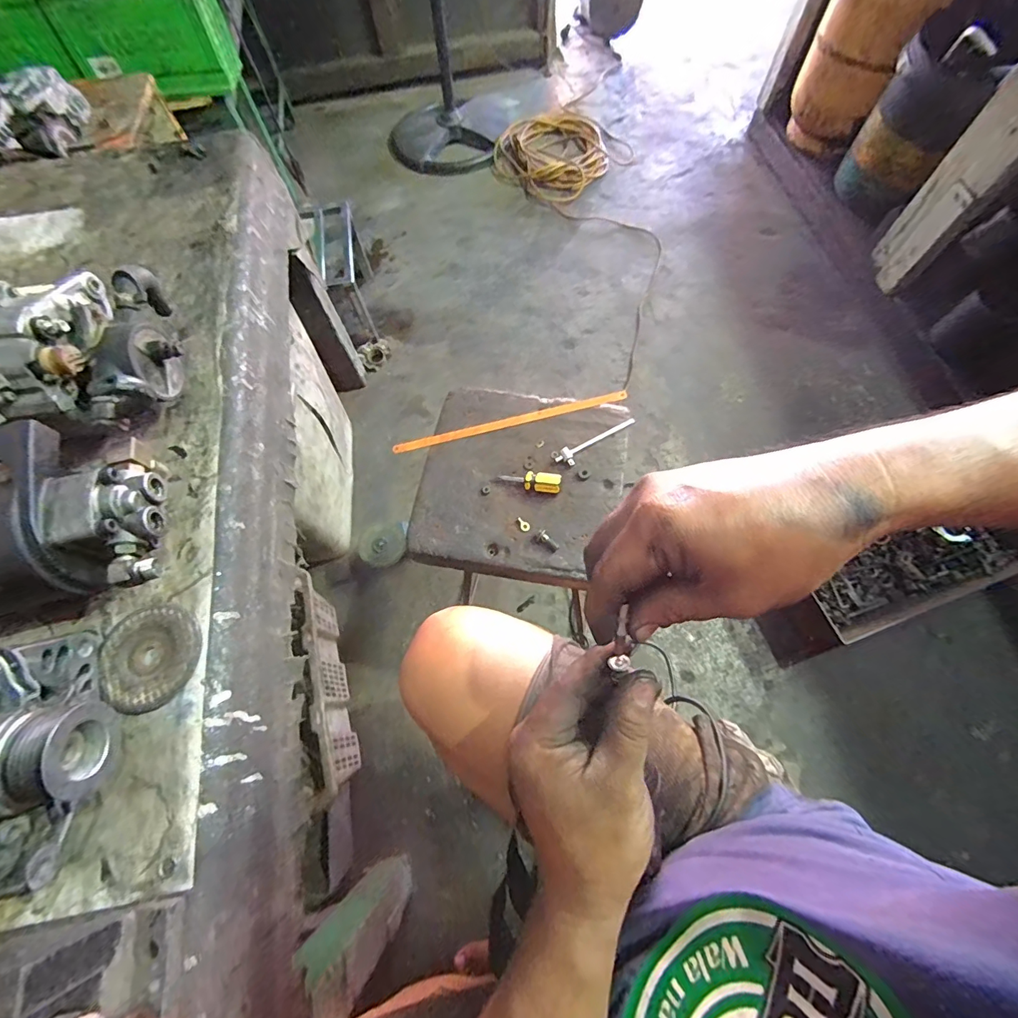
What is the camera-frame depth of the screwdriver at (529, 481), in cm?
55.3
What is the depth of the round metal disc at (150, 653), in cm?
42.2
